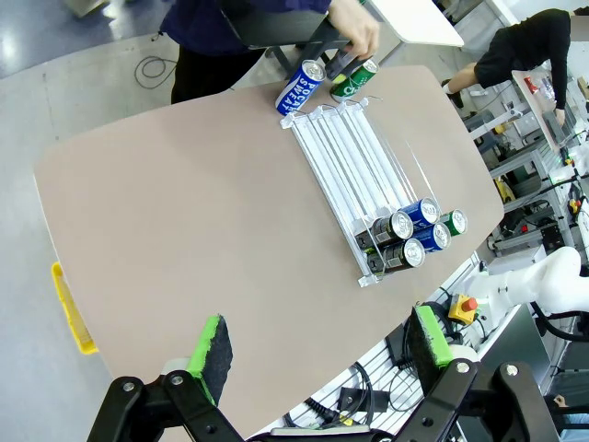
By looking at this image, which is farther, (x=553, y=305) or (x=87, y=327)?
(x=553, y=305)

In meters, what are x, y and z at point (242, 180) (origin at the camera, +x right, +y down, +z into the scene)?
(-0.095, -0.081, 0.603)

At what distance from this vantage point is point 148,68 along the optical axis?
1.521 metres

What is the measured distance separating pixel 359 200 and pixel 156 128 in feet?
1.417

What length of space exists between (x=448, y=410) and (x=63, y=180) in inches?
23.24

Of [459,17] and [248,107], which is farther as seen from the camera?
[459,17]

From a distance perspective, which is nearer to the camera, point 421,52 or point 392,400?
point 392,400

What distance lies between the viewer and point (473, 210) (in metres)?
0.903

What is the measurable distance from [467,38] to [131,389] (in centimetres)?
394.5

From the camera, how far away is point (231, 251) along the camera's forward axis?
56.1 cm

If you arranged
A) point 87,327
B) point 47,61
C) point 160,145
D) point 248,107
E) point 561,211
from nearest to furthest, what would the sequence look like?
point 87,327, point 160,145, point 248,107, point 47,61, point 561,211

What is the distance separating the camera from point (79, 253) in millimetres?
449

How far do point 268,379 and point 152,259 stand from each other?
279mm

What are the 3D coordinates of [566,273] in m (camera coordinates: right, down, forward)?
(0.748, 0.133, 0.692)

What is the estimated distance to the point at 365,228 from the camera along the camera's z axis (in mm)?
676

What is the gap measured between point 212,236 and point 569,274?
35.94 inches

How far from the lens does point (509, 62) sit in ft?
5.620

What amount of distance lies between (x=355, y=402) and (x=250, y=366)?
13.99 inches

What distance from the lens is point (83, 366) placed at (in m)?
1.066

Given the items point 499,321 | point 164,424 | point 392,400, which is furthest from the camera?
point 499,321

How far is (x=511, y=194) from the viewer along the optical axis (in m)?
2.372

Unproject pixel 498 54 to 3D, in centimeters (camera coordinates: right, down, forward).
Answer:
(138.0, -115.2, 174.8)

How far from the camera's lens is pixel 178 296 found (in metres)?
0.503
